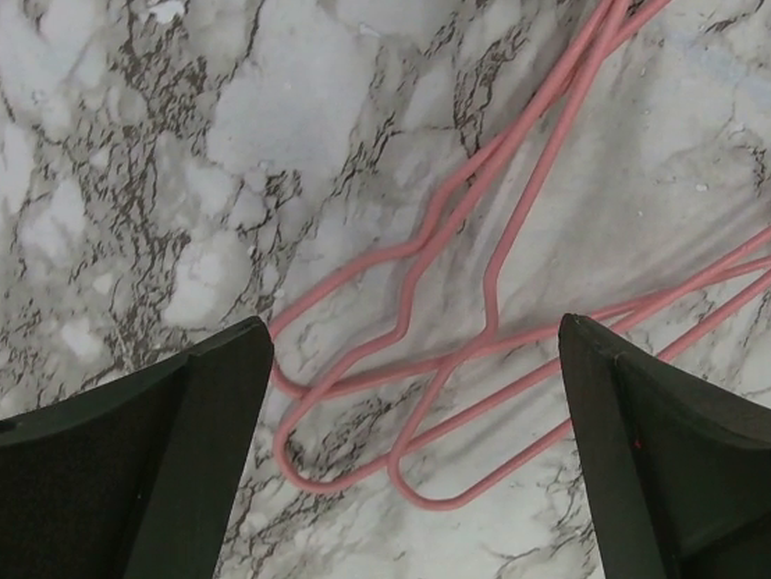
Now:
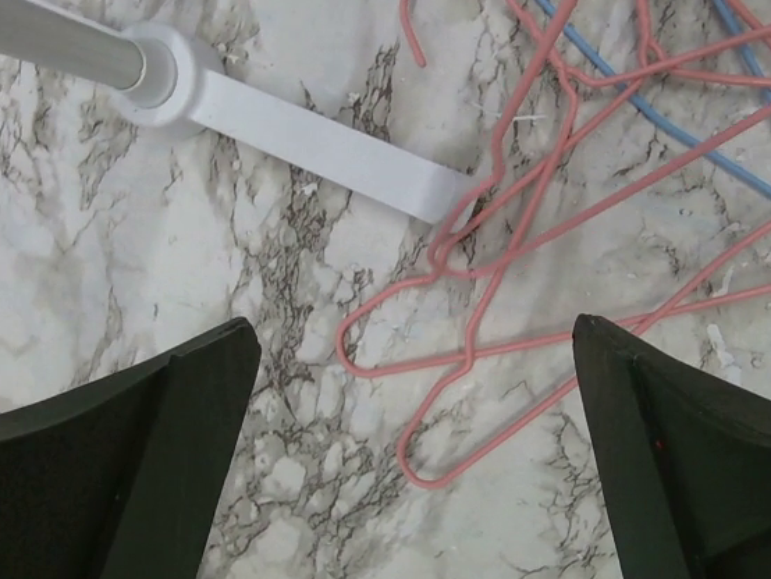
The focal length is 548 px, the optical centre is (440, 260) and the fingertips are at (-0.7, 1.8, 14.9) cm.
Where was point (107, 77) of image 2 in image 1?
out of view
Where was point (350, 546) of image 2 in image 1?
[270, 565]
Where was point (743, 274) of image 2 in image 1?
out of view
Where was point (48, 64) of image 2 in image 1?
out of view
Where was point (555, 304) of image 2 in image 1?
[593, 229]
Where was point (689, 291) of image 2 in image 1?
[769, 212]
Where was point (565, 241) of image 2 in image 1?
[622, 133]
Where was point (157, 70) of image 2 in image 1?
out of view
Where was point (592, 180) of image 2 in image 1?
[674, 36]
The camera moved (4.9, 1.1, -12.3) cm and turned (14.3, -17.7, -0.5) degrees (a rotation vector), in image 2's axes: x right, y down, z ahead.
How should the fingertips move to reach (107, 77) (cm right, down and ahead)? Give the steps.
Match in image 1: out of view, so can't triangulate
Estimated depth ~ 26.2 cm
Right of the camera ~ -16.2 cm
Down from the camera ~ -8.9 cm
Offset = (right, down, depth) - fingertips = (-16.2, -8.9, 26.2) - (-0.7, 1.8, 14.9) = (-15.5, -10.7, 11.3) cm
Is that point where the fingertips would close? no
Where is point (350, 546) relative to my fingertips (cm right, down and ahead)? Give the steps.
Match in image 1: (270, 565)
Lens distortion: small
Corrected for the turn = (270, 565) rotated by (-14.3, 17.7, 0.5) degrees = (426, 753)
Parallax in y = 753 - 546 = 207 px
Pixels from centre = 753 - 260 = 493 px
Depth = (focal length * move down - pixels from centre * move ahead) / parallax = (548 * 1.1 - 493 * (-12.3)) / 207 = (602.8 - (-6063.9)) / 207 = 6666.7 / 207 = 32.2 cm
Right of the camera ~ -5.4 cm
Down from the camera ~ 17.0 cm
Offset = (right, down, depth) - fingertips = (-5.4, 17.0, 32.2) - (-0.7, 1.8, 14.9) = (-4.7, 15.2, 17.3) cm
Is that point where the fingertips would close? no
